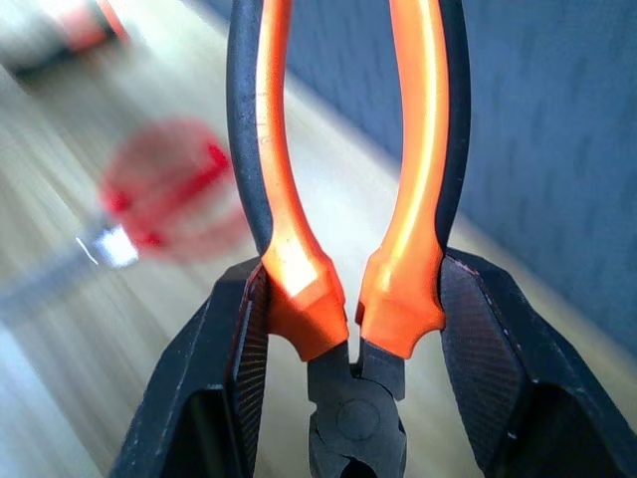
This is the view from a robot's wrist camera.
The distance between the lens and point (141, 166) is 261mm.
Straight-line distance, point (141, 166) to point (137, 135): 30mm.
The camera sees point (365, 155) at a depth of 294mm.
